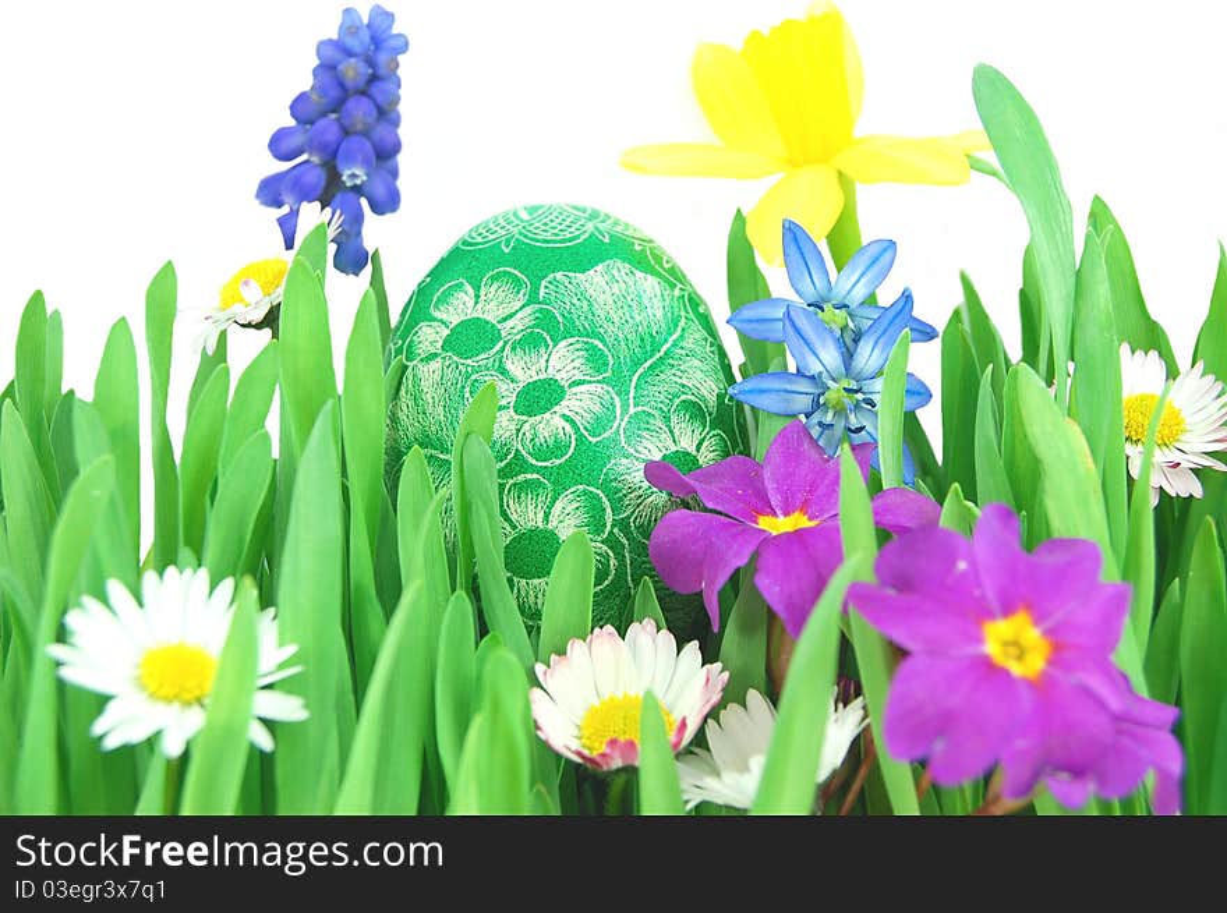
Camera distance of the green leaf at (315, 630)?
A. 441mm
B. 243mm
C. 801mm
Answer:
B
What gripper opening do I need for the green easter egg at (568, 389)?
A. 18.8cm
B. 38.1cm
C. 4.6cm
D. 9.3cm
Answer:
C
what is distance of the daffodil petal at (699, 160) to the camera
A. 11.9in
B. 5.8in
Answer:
A
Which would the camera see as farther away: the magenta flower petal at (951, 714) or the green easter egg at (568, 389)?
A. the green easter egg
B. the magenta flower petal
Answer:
A
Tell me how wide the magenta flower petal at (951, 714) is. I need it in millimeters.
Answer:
14mm
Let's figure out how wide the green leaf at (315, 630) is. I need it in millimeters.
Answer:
6mm
